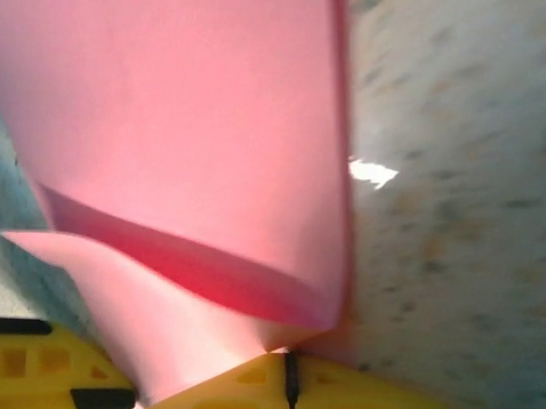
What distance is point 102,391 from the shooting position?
0.15 metres

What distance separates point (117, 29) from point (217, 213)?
0.122 ft

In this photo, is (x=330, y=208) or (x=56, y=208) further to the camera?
(x=56, y=208)

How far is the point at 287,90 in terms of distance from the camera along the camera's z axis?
0.210 feet

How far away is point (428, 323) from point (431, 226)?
0.056 feet

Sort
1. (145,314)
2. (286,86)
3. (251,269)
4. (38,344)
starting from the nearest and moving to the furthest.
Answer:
1. (286,86)
2. (251,269)
3. (145,314)
4. (38,344)

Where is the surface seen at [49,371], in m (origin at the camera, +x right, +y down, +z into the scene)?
(-0.074, 0.056, 0.150)

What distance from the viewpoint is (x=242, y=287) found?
9.1 cm

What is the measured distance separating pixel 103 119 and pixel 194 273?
0.04m

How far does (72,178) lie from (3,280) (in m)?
0.12

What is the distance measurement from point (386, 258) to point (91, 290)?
0.10 m

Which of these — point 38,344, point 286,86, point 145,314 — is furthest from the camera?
point 38,344

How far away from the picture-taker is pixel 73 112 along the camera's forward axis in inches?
3.98

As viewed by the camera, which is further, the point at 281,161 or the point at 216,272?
the point at 216,272

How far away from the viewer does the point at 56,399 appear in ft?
0.48

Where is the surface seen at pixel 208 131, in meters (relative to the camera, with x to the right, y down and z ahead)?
(-0.011, -0.012, 0.077)

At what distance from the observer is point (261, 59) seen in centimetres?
6.4

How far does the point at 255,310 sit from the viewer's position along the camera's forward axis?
0.09 m

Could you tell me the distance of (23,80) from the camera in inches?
4.33

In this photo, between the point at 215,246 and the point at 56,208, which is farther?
the point at 56,208

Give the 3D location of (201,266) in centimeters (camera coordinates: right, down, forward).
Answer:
(-1.5, 1.3, 9.6)

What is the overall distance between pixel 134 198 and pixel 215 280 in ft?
0.09

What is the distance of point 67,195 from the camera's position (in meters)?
0.12
